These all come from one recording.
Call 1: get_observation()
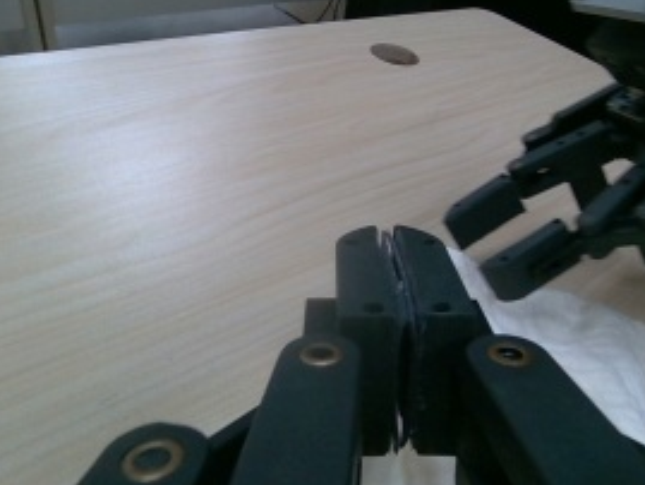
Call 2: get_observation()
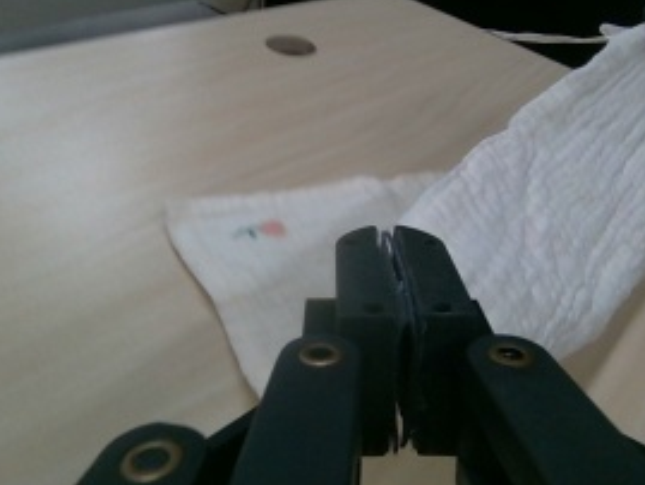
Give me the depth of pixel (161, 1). Approximately 1544mm
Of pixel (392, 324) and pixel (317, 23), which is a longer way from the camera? Pixel (317, 23)
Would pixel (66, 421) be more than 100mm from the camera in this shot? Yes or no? Yes
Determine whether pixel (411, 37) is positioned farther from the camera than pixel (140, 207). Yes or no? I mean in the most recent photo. Yes
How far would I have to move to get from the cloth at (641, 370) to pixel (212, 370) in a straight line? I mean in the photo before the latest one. Approximately 203mm
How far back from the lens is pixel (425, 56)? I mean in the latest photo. Approximately 523mm
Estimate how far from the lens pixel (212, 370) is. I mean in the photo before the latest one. Approximately 219mm
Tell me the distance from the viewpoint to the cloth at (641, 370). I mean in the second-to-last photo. Approximately 247mm
